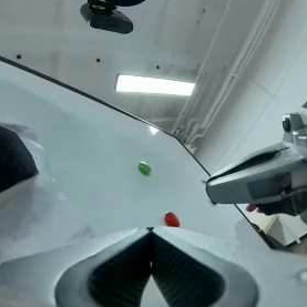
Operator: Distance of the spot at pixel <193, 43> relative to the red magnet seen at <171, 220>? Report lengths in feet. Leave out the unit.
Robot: 10.9
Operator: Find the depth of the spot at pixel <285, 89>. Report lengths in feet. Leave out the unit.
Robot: 7.5
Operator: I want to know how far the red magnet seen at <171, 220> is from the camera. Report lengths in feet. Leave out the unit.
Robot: 0.8
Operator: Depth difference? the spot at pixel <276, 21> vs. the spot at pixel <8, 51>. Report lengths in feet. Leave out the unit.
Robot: 2.1
